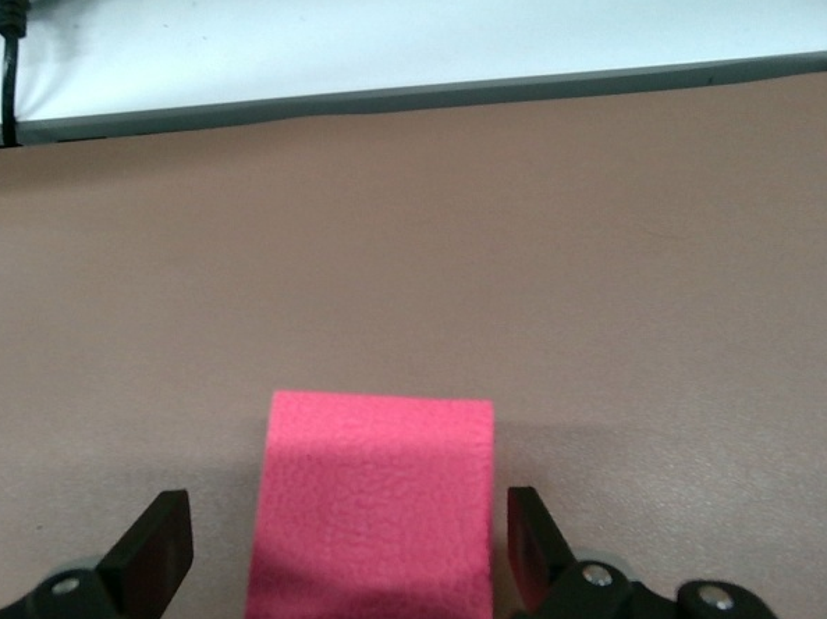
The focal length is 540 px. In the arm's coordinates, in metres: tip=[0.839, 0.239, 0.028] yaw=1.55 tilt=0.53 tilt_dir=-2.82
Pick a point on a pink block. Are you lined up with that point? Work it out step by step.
Pink block: pixel (375, 516)
Going straight down, the gripper lands at: (350, 495)
Gap right in the picture: about 0.015 m
Gap up in the picture: about -0.006 m
Picture right, in the arm's axes = (cos(yaw), sin(yaw)) = (cos(1.55), sin(1.55)) = (0.021, 1.000)
Picture up, in the arm's axes = (-sin(yaw), cos(yaw)) = (-1.000, 0.021)
Move = gap right * picture right + gap up * picture up = 0.015 * (0.021, 1.000) + (-0.006) * (-1.000, 0.021) = (0.006, 0.015) m
Goal = tip + move = (0.839, 0.239) + (0.006, 0.015) = (0.845, 0.254) m
Length of the move = sqrt(0.006^2 + 0.015^2) = 0.016 m
Lined up (within 0.02 m)? 0.016 < 0.02, so yes
